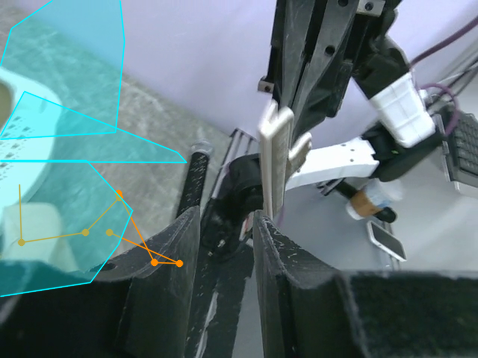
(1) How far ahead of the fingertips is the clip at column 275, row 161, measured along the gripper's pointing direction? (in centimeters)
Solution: 2.0 centimeters.
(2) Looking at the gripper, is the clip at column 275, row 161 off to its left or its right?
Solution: Right.
